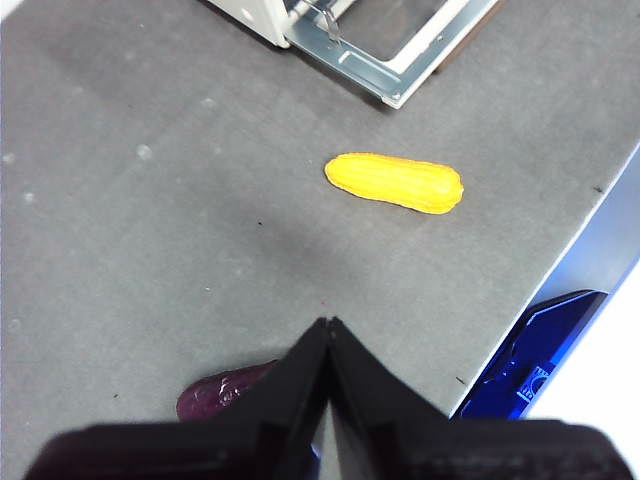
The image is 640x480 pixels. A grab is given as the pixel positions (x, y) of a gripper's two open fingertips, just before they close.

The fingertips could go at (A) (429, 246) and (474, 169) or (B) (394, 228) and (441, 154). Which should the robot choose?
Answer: B

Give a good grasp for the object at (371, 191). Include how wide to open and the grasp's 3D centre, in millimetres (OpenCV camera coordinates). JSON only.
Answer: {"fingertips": [[385, 221], [414, 153]], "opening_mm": 78, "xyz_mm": [71, -54, 447]}

